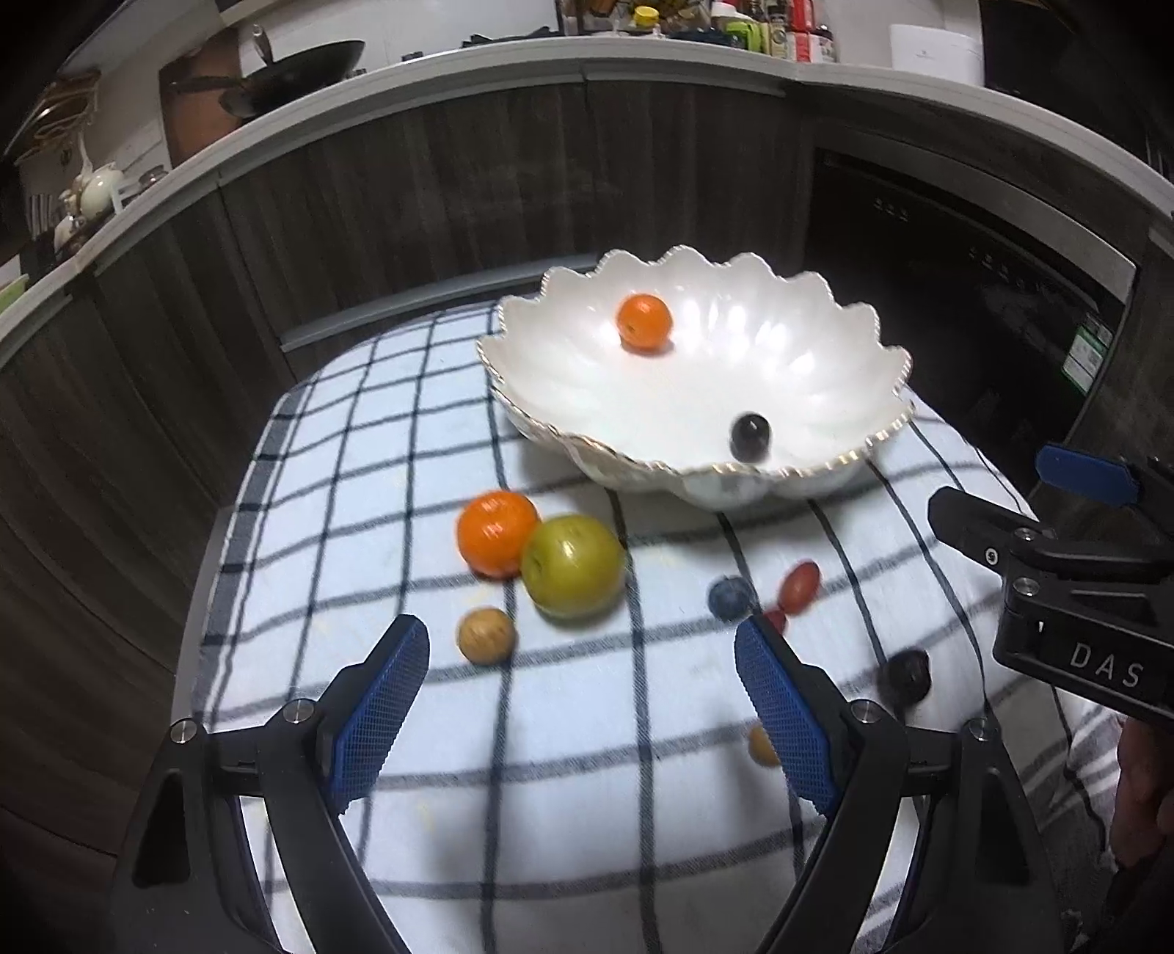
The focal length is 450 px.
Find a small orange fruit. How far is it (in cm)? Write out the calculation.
Pixel: (643, 323)
Edge pixels: (615, 325), (673, 325)
Span in pixels = 673 - 615 = 58 px
Physical span ≈ 4.5 cm
Depth = focal length * physical span / span in pixels = 450 * 4.5 / 58 = 34.9 cm
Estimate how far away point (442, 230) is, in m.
0.597
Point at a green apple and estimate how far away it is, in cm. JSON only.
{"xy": [574, 566], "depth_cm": 18.9}
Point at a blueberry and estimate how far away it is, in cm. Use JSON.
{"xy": [730, 596], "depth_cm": 20.1}
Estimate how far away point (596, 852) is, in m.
0.138
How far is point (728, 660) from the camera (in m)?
0.191
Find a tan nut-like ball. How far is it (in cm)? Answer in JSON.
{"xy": [484, 635], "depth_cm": 19.0}
